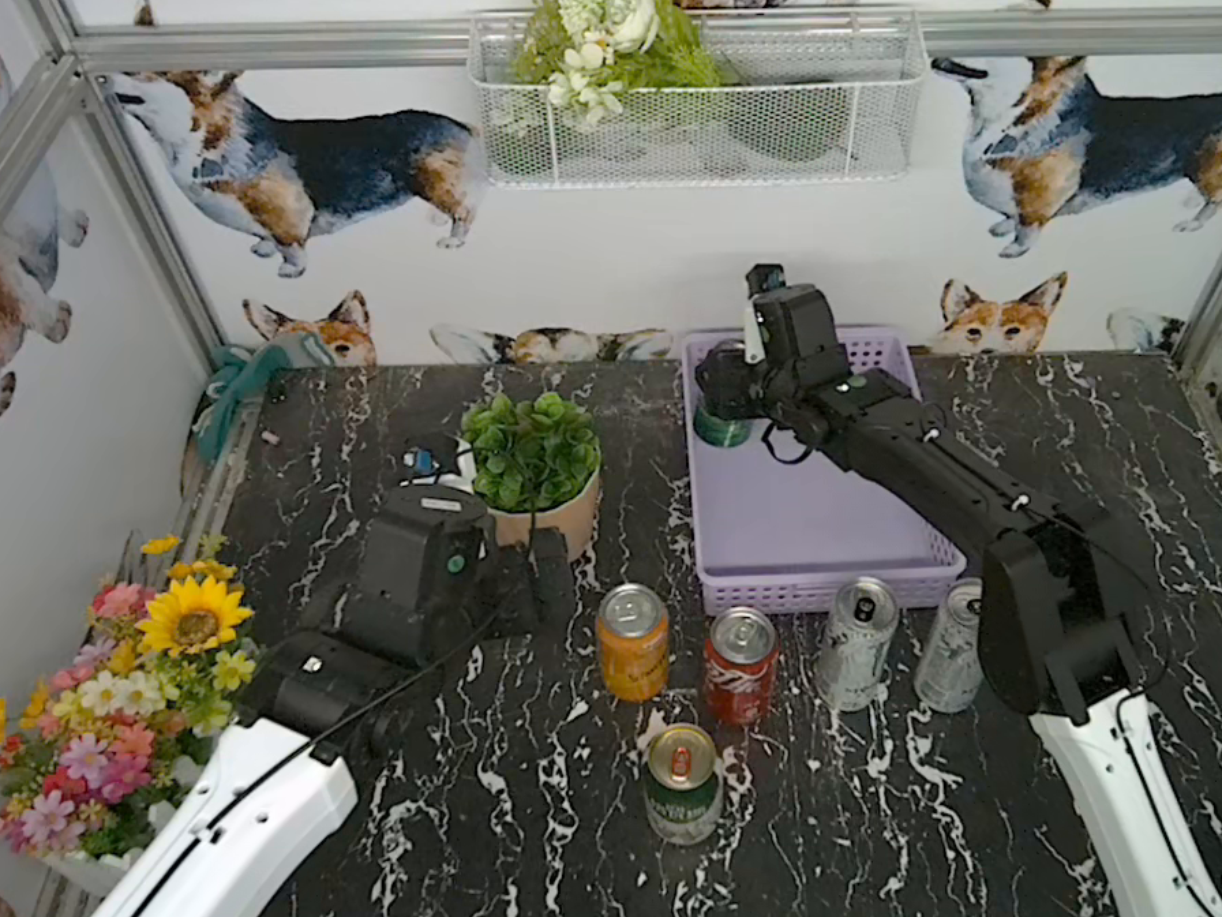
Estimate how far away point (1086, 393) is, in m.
1.22
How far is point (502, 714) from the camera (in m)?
0.95
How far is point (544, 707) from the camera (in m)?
0.96
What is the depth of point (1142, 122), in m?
1.05
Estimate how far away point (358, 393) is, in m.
1.23
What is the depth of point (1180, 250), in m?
1.16
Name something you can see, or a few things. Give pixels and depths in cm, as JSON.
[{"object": "orange soda can", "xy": [634, 624], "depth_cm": 89.3}]
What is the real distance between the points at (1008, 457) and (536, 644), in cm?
56.8
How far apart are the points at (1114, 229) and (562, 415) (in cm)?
66.3
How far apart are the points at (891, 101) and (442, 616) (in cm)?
57.9
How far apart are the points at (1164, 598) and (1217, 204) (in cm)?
44.4
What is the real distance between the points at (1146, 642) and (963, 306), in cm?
44.4
